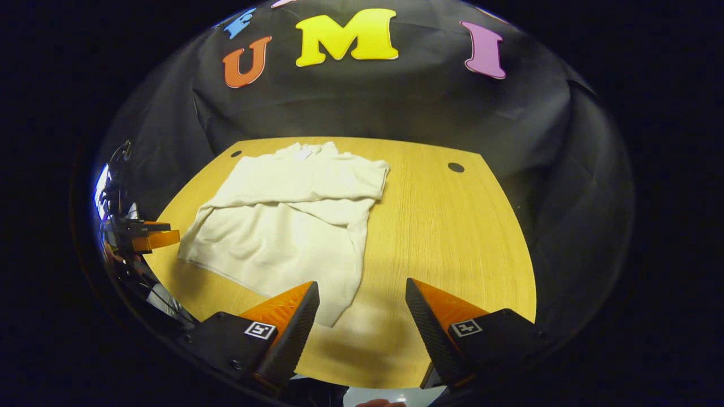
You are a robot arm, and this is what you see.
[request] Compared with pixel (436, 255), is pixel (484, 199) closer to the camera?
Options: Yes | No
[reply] No
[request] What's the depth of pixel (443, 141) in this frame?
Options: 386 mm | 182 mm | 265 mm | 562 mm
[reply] 562 mm
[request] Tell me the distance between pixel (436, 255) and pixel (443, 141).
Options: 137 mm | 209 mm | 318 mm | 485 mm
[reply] 485 mm
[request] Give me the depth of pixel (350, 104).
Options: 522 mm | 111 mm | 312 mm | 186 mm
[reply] 522 mm
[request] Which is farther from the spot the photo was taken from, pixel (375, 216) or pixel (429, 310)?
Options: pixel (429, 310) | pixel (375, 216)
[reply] pixel (375, 216)
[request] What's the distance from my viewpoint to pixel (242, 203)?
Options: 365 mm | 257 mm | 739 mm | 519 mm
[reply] 365 mm
